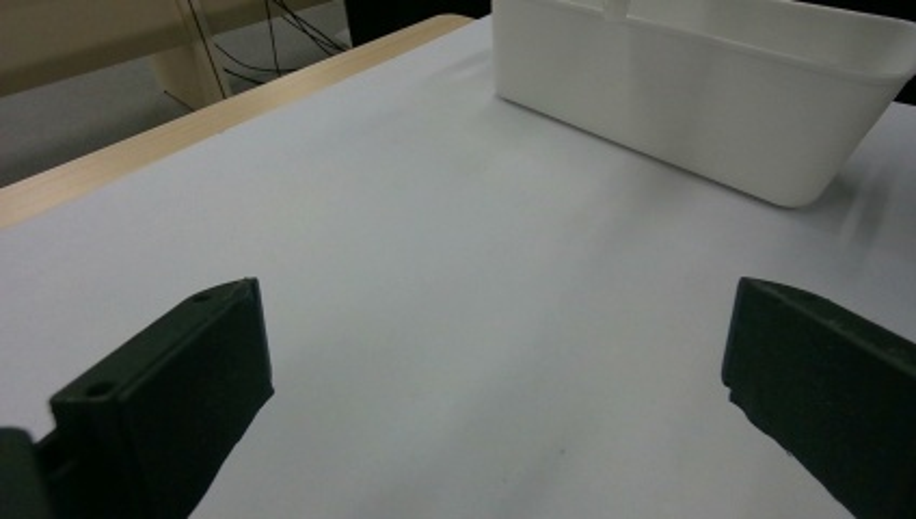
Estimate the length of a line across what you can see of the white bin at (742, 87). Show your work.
True span ≈ 25.7 cm
Edge pixels: (495, 55), (875, 118)
Span in pixels = √((875 - 495)² + (118 - 55)²) = 385 px
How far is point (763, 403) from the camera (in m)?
0.084
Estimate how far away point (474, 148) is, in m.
0.373
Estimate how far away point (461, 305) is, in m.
0.259
